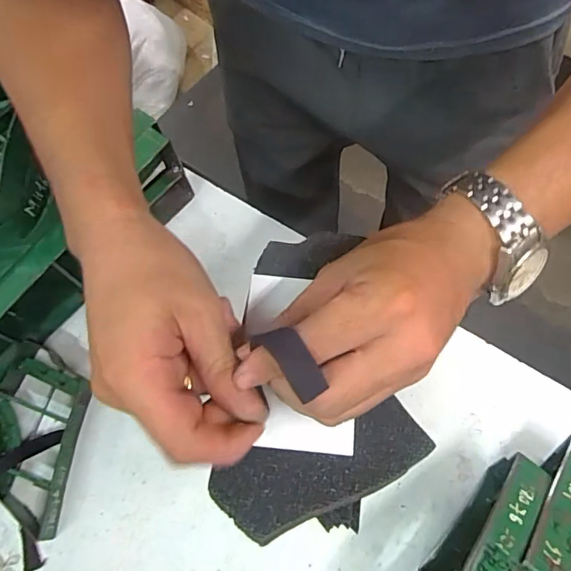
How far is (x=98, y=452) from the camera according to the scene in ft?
1.58

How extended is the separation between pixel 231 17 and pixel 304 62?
10.1 centimetres

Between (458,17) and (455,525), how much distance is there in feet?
1.51

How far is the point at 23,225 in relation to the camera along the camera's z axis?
1.553 ft

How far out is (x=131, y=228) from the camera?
0.802 ft

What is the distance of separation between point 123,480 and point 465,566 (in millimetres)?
327

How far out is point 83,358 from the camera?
526mm

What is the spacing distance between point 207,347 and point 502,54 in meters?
0.42

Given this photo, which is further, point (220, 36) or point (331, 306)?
point (220, 36)

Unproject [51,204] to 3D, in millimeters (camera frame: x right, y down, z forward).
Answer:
(-249, -85, 496)

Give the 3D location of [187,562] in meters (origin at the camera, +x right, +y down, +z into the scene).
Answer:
(-0.094, 0.264, 0.434)

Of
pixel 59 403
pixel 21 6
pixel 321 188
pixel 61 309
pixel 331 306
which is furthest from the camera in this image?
pixel 321 188

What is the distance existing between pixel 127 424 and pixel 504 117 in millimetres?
514

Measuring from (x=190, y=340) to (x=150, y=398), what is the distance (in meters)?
0.04

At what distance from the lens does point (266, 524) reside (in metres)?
0.23

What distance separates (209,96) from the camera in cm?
151.5

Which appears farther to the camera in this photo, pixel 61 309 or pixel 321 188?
pixel 321 188

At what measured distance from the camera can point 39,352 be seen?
52.8cm

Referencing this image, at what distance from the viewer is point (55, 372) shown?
0.52 metres

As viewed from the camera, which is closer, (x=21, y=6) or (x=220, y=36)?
(x=21, y=6)

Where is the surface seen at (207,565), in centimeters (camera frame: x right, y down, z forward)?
(-7.4, 26.4, 43.1)

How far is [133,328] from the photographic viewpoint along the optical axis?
213mm

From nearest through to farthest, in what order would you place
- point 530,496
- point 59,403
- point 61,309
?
point 530,496 < point 59,403 < point 61,309
